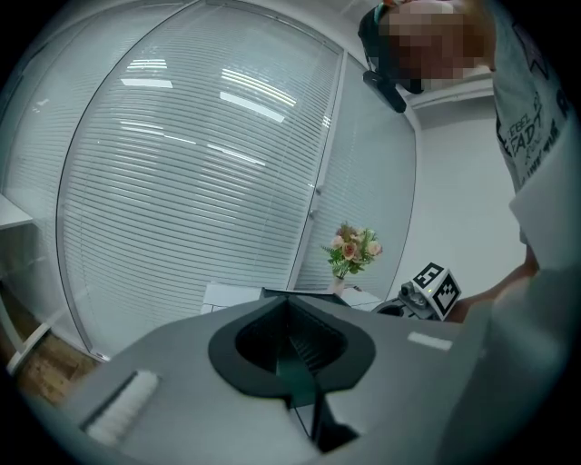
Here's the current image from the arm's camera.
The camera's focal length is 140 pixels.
**Question:** Is the spot at (378, 290) farther from the camera than the spot at (307, 196), or is it the other way around?
**Answer:** The spot at (378, 290).

**Question:** camera to the spot at (358, 251) distance pls
Measure in mm. Roughly is fine.
**Answer:** 353 mm.

**Question:** how far away is the spot at (315, 126) from the camera in this shot
Measure in mm. Roughly is fine.
**Answer:** 524 mm.

**Question:** For this photo, is the spot at (392, 254) or the spot at (376, 147) closer to the camera?
**Answer:** The spot at (376, 147).

**Question:** What's the 3D distance the spot at (376, 147) to the spot at (392, 254) (mm)? Roughly is fine.
**Answer:** 826 mm.

